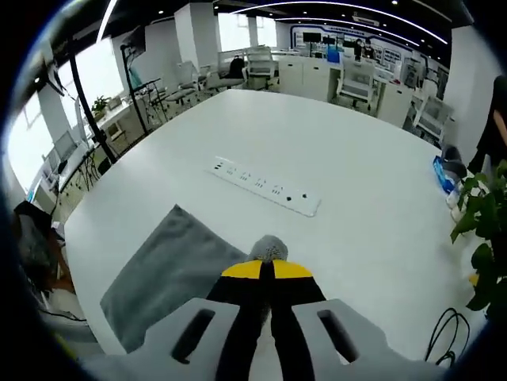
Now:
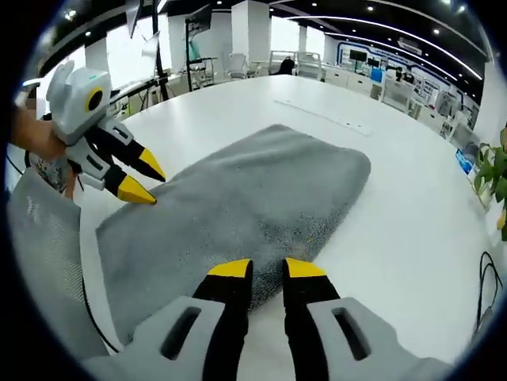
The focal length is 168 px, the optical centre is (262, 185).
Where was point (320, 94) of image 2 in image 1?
[262, 128]
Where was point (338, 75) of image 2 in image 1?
[292, 65]
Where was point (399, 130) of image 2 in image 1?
[363, 167]
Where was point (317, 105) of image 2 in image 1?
[254, 161]
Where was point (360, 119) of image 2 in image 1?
[308, 174]
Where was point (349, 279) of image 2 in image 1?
out of view
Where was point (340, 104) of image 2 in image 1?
[285, 144]
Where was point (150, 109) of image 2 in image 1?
[96, 190]
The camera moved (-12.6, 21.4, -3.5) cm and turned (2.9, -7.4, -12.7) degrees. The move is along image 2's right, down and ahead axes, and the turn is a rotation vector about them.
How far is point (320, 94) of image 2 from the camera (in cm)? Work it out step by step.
In image 1: (262, 128)
Lens distortion: too large to triangulate
Depth: about 57.7 cm
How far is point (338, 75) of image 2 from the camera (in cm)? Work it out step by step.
In image 1: (292, 65)
Lens distortion: too large to triangulate
Depth: about 200.7 cm
